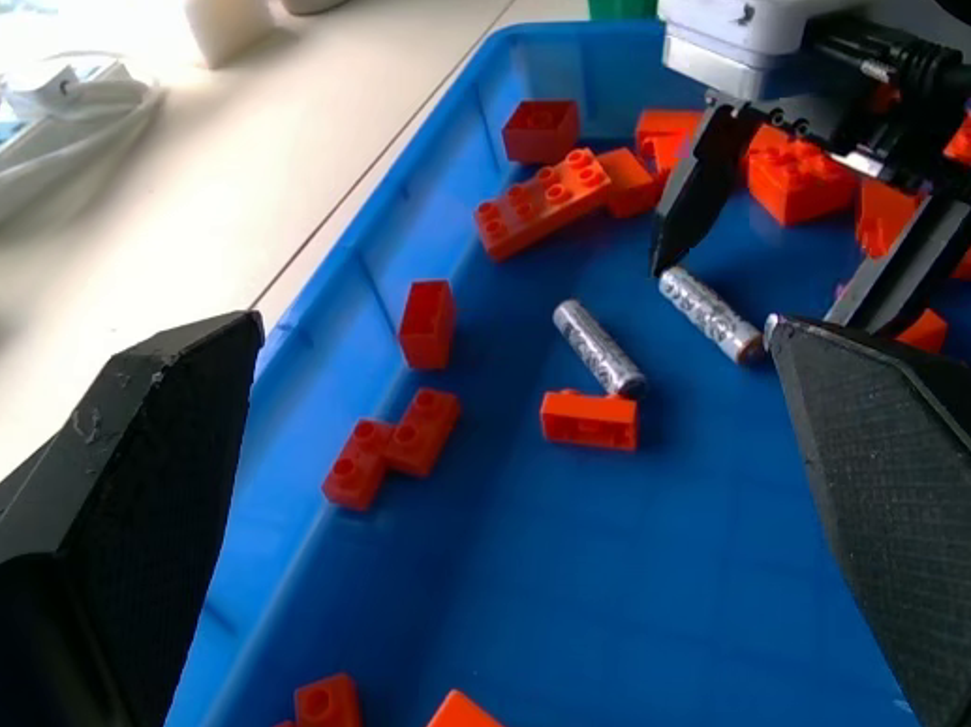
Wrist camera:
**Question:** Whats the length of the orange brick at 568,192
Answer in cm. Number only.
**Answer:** 6

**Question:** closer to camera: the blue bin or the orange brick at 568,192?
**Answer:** blue bin

